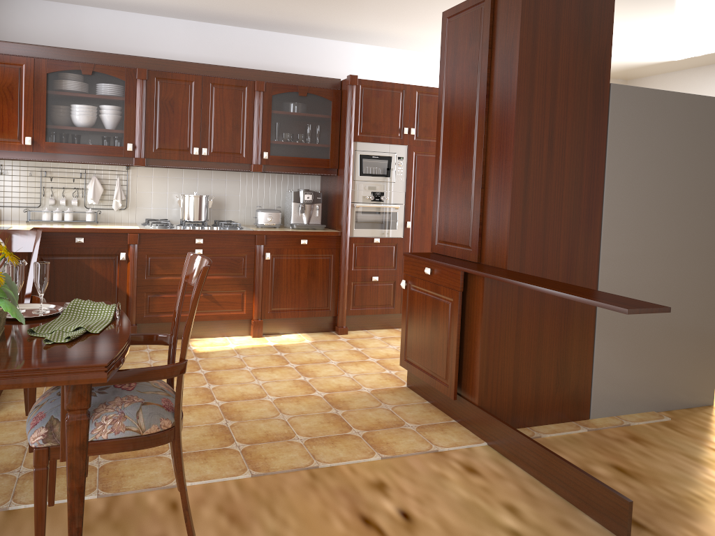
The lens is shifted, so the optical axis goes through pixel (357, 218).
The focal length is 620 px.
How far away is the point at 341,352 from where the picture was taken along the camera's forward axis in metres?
4.34

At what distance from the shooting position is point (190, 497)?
2282 millimetres

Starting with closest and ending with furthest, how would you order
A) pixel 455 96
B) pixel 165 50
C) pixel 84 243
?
pixel 455 96 < pixel 84 243 < pixel 165 50

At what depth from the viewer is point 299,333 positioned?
4.85m

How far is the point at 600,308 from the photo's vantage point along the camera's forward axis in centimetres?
322

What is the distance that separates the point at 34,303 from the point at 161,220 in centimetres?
294

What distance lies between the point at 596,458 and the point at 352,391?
133cm

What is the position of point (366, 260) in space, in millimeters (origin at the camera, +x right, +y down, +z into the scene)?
(71, 341, 5000)

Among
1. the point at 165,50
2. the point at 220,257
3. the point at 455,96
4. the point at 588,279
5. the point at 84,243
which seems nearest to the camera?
the point at 588,279

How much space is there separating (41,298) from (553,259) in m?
2.29

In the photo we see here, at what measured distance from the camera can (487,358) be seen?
117 inches

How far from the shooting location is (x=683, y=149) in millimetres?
3367

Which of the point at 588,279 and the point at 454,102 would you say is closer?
the point at 588,279

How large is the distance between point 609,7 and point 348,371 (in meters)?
2.55

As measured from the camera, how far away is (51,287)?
164 inches

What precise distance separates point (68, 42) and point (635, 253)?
416 cm

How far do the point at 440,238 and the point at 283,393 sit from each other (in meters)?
1.24

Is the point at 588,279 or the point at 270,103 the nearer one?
the point at 588,279

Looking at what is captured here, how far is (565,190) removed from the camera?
3083mm

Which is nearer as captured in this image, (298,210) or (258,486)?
(258,486)

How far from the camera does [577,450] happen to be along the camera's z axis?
2854mm

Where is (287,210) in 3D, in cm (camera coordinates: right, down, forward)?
(-58, -7, 509)

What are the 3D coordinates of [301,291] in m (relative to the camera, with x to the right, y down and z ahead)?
(-0.44, 0.57, 4.81)
